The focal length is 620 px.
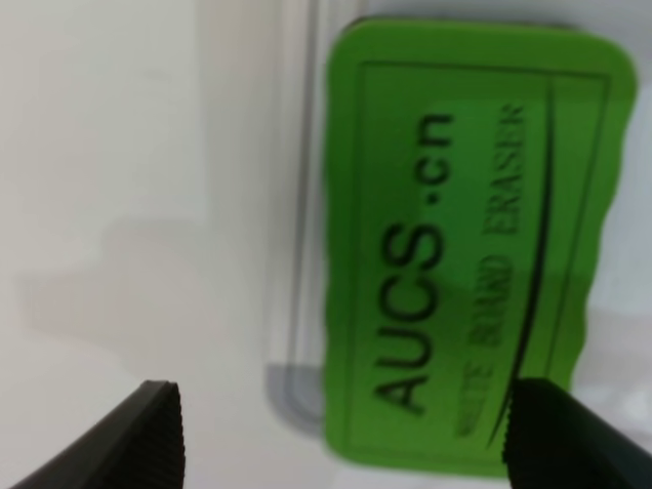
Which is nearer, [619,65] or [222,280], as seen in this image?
[619,65]

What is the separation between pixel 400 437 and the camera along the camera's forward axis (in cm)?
18.1

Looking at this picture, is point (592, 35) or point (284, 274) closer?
point (592, 35)

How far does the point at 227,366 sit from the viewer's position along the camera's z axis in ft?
0.656

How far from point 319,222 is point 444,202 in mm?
39

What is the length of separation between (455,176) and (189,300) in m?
0.090

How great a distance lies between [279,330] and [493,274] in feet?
0.228

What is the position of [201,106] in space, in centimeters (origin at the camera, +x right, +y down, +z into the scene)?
(-3.2, -3.6, 16.2)

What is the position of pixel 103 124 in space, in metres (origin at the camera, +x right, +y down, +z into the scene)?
(-0.059, -0.032, 0.167)

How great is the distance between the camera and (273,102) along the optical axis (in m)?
0.159

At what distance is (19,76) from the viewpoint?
0.164 meters

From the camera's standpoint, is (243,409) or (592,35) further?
(243,409)

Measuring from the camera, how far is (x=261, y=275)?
0.183 metres

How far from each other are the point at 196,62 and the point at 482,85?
70 millimetres

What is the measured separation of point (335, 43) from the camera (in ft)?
0.462

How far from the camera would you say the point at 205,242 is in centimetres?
18.0

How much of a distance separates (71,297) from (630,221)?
0.532 feet

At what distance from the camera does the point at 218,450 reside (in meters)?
0.218

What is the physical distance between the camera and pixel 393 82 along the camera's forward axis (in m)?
0.141

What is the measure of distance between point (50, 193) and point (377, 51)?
0.102m

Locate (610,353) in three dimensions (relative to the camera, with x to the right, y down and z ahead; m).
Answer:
(0.082, 0.031, 0.182)
